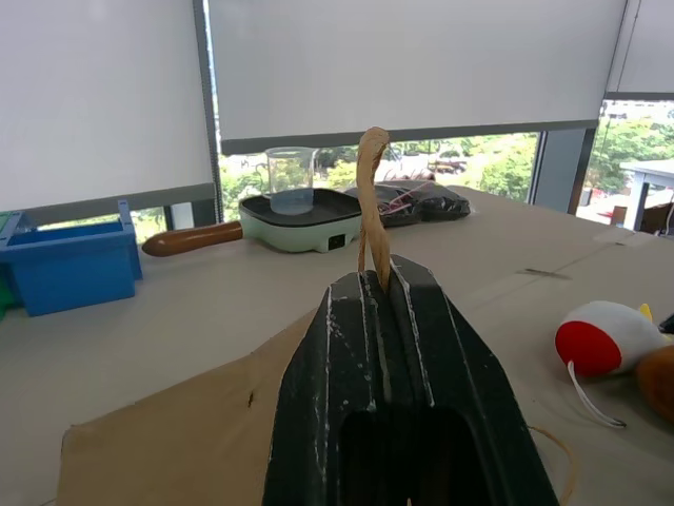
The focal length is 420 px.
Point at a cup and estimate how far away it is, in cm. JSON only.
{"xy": [291, 163], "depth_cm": 61.4}
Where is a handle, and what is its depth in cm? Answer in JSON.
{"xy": [176, 241], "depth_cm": 54.9}
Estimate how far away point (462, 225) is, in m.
0.70
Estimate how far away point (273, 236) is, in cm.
57.3
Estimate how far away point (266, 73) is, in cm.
75.0
